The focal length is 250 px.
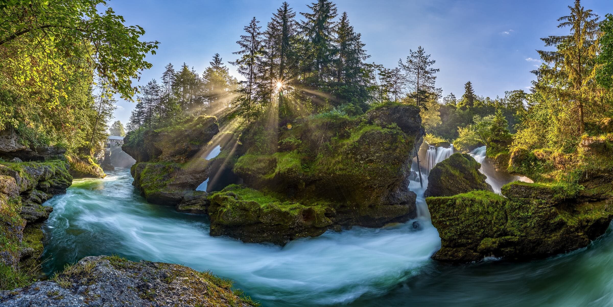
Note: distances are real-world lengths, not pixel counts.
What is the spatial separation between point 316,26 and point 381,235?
19.3 metres

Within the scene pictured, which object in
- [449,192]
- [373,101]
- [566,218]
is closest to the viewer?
[566,218]

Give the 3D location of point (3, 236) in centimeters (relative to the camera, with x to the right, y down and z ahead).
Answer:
(-670, 183, 546)

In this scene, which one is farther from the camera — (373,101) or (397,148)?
(373,101)

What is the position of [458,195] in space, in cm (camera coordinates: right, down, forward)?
(589, 162, 955)

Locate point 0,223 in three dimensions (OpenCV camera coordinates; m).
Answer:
(-7.28, 1.66, 5.86)

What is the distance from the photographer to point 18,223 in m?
6.70

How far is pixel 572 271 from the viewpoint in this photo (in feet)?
24.1

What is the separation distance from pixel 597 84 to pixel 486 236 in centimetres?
1022

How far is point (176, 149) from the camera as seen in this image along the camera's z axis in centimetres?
2003

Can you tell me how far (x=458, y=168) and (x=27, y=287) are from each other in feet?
62.4

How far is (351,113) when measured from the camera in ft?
64.5

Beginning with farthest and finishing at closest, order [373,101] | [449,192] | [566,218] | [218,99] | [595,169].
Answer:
[218,99] → [373,101] → [449,192] → [595,169] → [566,218]

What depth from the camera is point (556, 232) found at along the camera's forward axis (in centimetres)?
844

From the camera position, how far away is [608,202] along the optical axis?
903 cm

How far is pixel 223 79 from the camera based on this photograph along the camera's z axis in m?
38.0

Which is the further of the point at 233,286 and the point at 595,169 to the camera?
the point at 595,169

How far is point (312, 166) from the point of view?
48.9ft

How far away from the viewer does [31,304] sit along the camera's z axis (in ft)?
7.94

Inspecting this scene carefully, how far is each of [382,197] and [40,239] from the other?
14.4m

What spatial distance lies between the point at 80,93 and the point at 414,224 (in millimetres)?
23646

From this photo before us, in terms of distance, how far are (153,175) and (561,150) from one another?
83.6 feet

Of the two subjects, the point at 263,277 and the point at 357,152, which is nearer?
the point at 263,277
